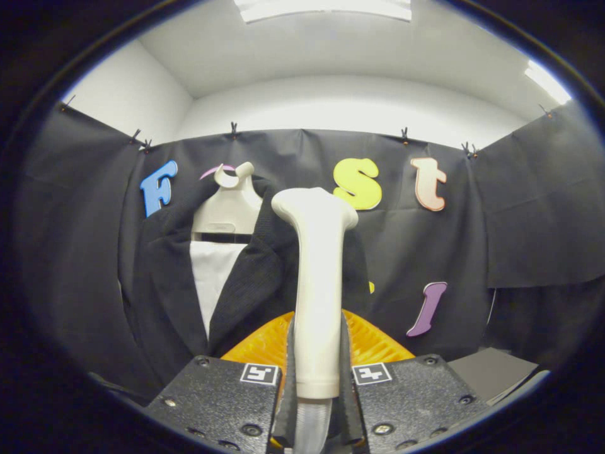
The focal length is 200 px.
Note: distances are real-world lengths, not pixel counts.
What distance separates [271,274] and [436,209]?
0.763 meters

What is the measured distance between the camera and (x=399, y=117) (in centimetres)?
82.2

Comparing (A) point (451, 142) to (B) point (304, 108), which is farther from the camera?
(B) point (304, 108)

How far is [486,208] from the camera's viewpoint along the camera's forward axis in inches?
24.89

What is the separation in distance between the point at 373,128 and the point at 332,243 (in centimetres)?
94.0

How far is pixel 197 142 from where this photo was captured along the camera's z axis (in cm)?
80.8

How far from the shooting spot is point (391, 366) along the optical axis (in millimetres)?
57

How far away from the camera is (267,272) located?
8.49 inches

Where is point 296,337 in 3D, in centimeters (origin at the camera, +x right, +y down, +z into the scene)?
(-0.5, 7.1, 9.8)

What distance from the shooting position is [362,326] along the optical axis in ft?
0.341

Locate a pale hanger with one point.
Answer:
(229, 211)

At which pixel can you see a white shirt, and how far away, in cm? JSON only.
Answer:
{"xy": [211, 277], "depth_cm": 23.8}

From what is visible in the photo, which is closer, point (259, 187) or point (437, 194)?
point (259, 187)

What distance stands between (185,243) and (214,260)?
0.054m

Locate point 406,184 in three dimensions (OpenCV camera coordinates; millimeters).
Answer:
(419, -202, 731)

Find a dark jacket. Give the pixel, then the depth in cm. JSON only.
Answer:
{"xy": [164, 284], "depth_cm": 21.8}

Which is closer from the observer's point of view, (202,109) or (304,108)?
(304,108)

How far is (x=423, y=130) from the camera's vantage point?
0.788m

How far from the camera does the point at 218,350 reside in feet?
0.629

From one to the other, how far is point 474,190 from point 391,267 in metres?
0.622

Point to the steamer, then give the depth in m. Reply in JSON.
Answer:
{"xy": [317, 284], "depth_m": 0.118}
